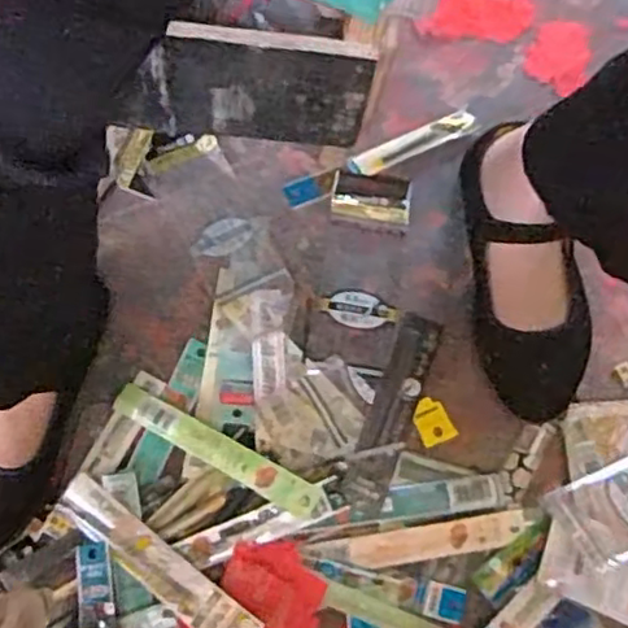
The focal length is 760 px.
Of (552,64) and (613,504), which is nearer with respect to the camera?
(613,504)

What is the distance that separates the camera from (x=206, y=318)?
621 millimetres

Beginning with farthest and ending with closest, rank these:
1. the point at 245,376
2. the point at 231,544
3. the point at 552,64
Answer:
the point at 552,64, the point at 245,376, the point at 231,544

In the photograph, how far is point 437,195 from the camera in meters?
0.671

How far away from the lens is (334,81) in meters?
0.555

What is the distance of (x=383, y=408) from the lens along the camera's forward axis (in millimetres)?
603

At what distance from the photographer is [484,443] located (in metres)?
0.617

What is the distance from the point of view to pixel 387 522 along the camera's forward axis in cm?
58.3

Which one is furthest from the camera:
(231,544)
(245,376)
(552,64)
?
(552,64)

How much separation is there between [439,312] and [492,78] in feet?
0.741

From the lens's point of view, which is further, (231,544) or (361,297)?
(361,297)

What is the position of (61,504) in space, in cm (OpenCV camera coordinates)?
(-19.0, 14.4, 54.7)

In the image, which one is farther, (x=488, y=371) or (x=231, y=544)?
(x=488, y=371)

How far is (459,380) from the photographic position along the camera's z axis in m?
0.625

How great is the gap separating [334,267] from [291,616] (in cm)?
28.0

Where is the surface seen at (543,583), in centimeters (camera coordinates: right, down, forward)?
(16.7, 20.0, 57.5)

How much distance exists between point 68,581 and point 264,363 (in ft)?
0.731

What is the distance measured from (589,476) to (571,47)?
0.371 metres

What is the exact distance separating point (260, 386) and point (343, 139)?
0.662 feet

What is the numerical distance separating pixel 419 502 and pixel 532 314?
0.539ft

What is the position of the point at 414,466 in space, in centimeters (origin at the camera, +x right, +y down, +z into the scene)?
(7.7, 12.0, 60.1)

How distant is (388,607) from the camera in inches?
22.19

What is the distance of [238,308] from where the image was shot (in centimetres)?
62.0
